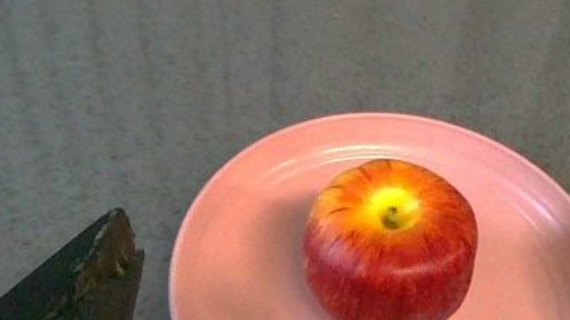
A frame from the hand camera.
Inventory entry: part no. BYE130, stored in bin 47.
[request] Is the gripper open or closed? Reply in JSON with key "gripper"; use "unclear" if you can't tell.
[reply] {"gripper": "unclear"}
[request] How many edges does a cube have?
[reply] A cube has 12 edges.
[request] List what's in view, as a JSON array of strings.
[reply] ["apple", "pink plate", "grey surface", "dark gripper finger"]
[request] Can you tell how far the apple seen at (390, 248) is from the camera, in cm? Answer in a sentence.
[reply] From where the picture was taken, the apple seen at (390, 248) is about 23.1 centimetres away.
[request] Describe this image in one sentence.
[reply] A red and yellow apple sits on a pink plate on a grey surface, with a dark gripper finger at the lower left.
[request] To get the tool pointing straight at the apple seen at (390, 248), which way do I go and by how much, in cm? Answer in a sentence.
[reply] You point straight at the apple seen at (390, 248) after moving 1.4 centimetres right and 9.8 centimetres down.
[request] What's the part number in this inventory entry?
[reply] The part number is BYE130.
